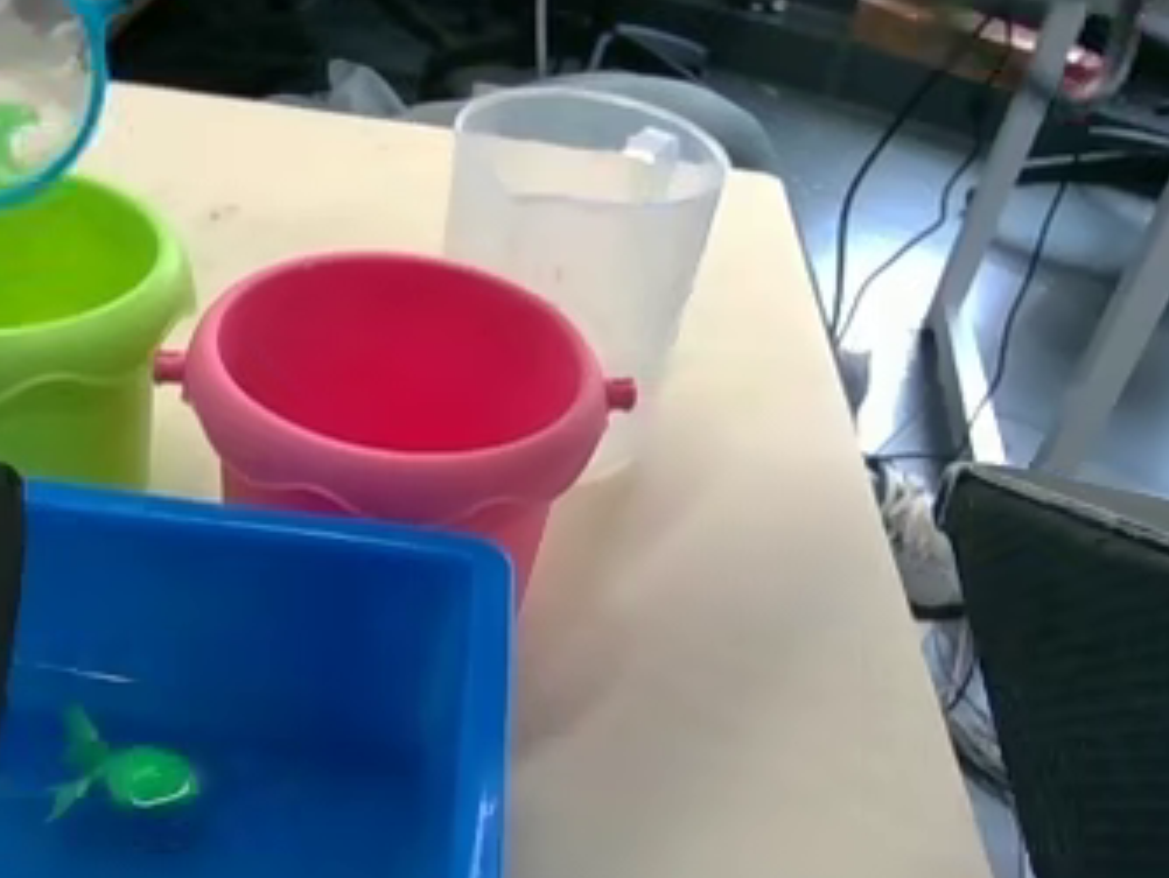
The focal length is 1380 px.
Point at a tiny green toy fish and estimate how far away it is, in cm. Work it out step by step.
Position in the image: (152, 781)
Endpoints: (71, 765), (196, 782)
Apparent size = sqrt((196 - 71)^2 + (782 - 765)^2) = 126 px
Actual size: about 3.2 cm
Depth = focal length * actual size / apparent size = 1380 * 3.2 / 126 = 35.0 cm
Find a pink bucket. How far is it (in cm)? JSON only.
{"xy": [362, 383], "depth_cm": 41.6}
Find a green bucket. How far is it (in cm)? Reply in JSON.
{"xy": [36, 372], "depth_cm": 35.8}
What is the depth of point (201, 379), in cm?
35.0
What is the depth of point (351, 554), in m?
0.322
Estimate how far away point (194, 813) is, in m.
0.340
